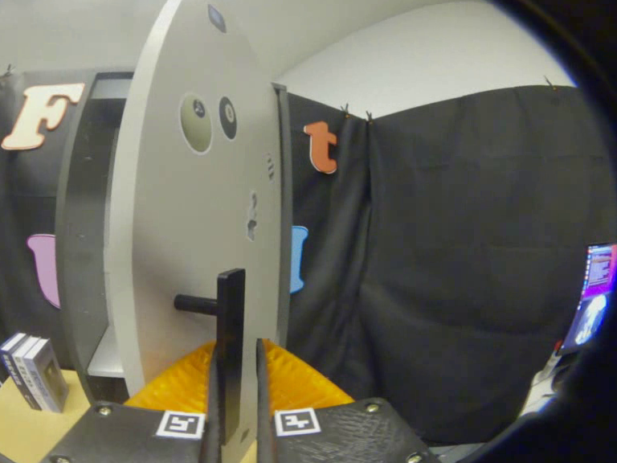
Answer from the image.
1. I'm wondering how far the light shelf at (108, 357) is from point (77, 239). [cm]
Measured in 3D, the distance from point (77, 239) to the light shelf at (108, 357) is 26.3cm.
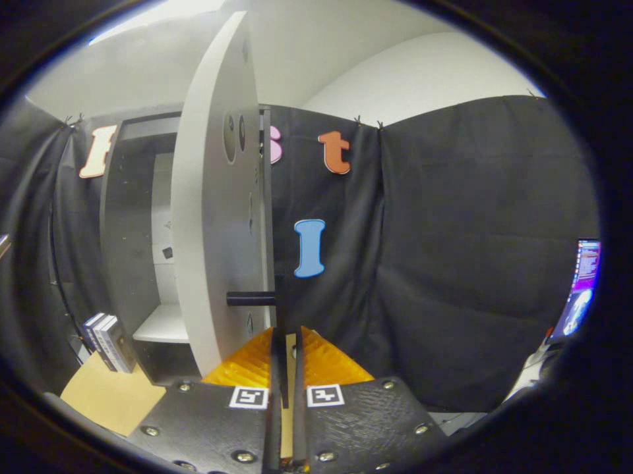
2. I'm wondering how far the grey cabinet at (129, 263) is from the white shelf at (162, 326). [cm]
Measured in 3D, the distance from the white shelf at (162, 326) to the grey cabinet at (129, 263) is 20.9cm.
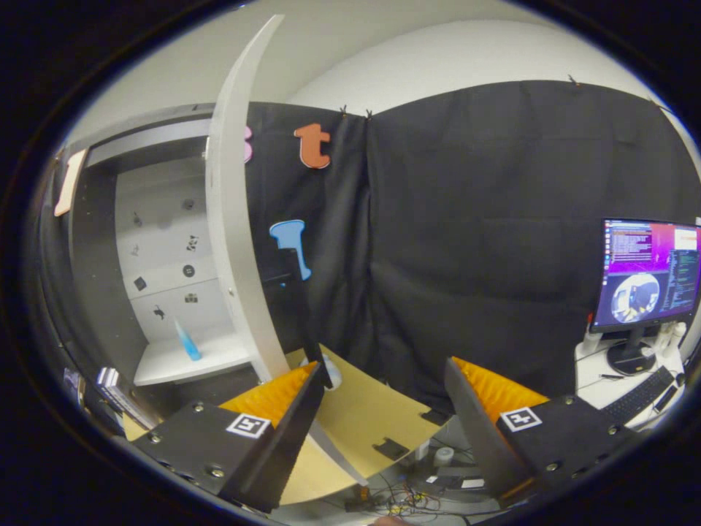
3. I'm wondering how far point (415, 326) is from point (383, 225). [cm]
Measured in 3D, the distance from point (383, 225) to point (415, 326) is 65.8cm.
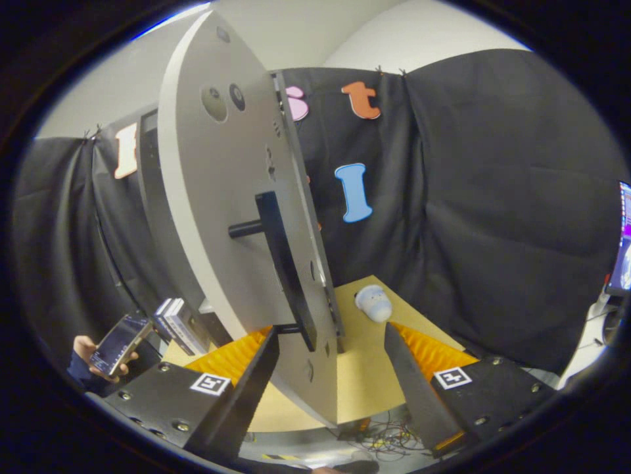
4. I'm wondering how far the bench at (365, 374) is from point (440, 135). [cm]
Measured in 3D, the distance from point (440, 135) to the bench at (365, 374) is 128.0cm.
